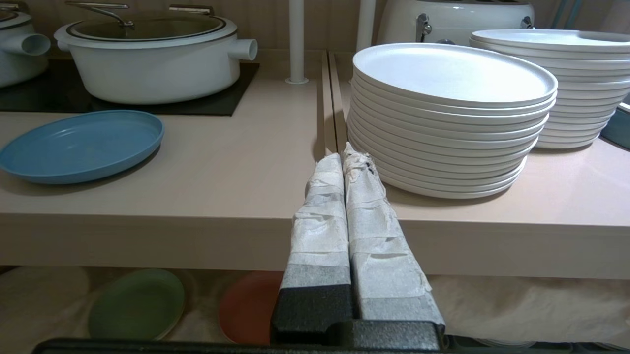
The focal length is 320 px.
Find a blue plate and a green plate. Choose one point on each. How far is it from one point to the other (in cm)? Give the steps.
Blue plate: pixel (84, 148), depth ≈ 43.0 cm
Green plate: pixel (136, 311), depth ≈ 68.1 cm
Difference across the image ≈ 34.0 cm
Depth difference = 68.1 - 43.0 = 25.1 cm
Distance = √(difference across the image² + depth difference²) = √(34.0² + 25.1²) = 42.3 cm
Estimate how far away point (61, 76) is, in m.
0.663
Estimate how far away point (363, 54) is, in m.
0.401
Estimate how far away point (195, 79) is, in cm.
57.0
